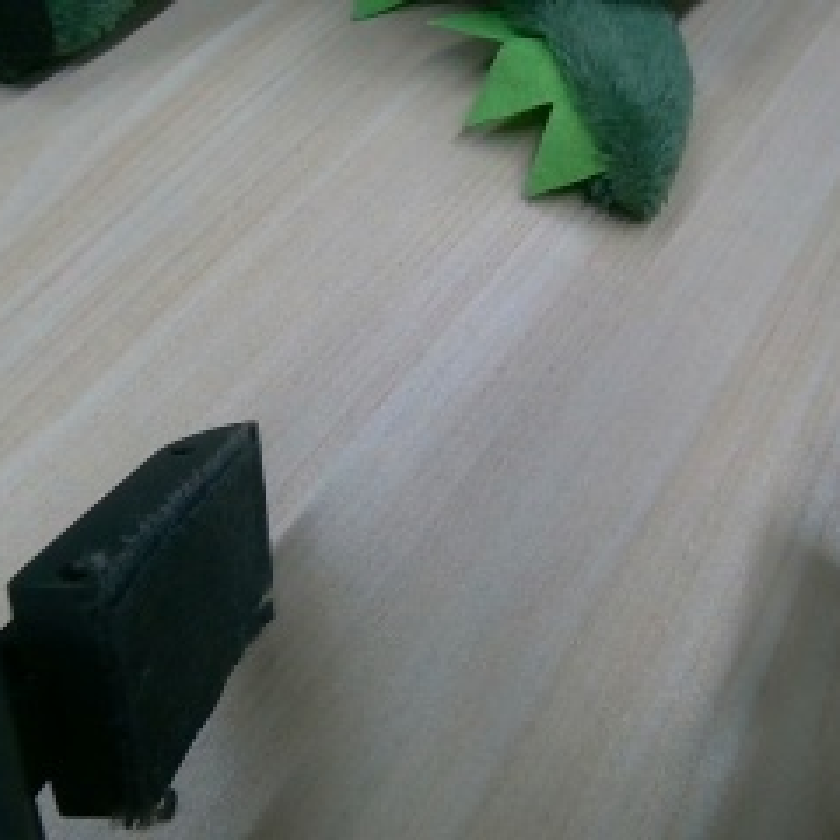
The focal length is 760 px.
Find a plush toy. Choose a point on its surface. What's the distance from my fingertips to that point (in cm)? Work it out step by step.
Where the fingertips would meet: pixel (565, 470), depth ≈ 11.4 cm
Plush toy: pixel (589, 64), depth ≈ 12.6 cm
Ahead = object depth - fingertip depth = 12.6 - 11.4 = 1.2 cm
Right of the fingertips ≈ 0.5 cm
Down from the fingertips ≈ -6.7 cm
Distance = √(ahead² + right² + down²) = √(1.2² + 0.5² + (-6.7)²) = 6.8 cm
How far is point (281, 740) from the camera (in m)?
0.094
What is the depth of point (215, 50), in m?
0.155
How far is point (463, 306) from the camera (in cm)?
12.5
